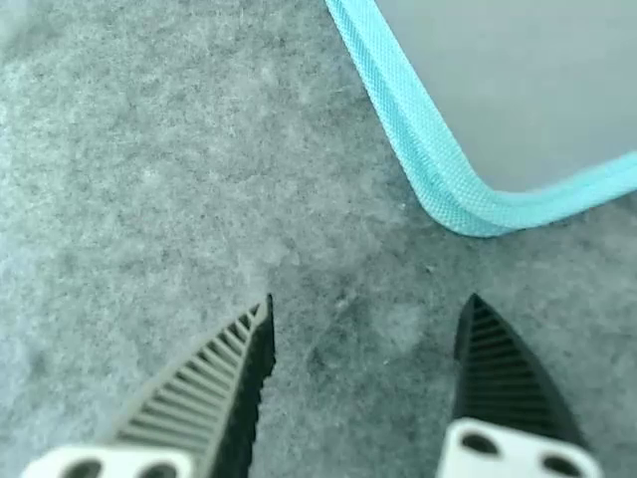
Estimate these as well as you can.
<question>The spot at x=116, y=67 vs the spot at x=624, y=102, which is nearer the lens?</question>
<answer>The spot at x=624, y=102.</answer>
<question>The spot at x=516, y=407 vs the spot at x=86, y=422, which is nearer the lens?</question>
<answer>The spot at x=516, y=407.</answer>
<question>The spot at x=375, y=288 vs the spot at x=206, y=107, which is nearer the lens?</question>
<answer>The spot at x=375, y=288.</answer>
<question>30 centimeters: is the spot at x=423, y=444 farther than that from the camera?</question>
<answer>Nope.</answer>
